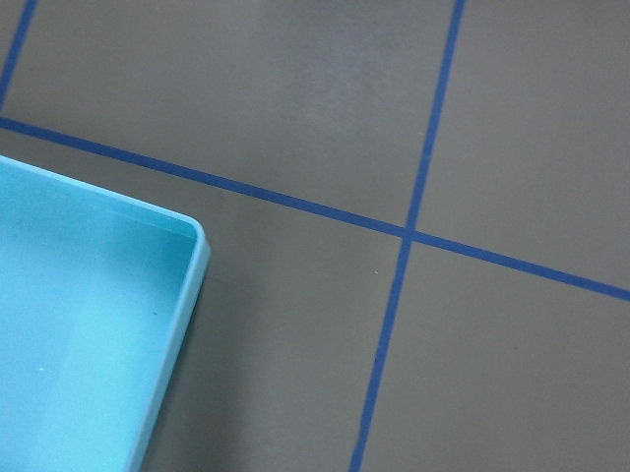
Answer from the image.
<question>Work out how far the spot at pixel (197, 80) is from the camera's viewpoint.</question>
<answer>44.4 cm</answer>
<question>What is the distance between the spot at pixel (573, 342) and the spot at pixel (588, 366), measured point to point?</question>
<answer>2.7 cm</answer>
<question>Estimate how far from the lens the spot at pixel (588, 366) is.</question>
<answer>44.4 cm</answer>
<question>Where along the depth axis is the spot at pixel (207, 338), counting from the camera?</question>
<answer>41.9 cm</answer>
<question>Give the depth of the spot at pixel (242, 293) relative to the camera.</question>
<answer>42.6 cm</answer>
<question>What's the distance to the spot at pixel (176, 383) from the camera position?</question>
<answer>41.3 cm</answer>
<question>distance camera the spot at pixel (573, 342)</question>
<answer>44.5 cm</answer>
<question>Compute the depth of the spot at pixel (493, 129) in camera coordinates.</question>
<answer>46.3 cm</answer>
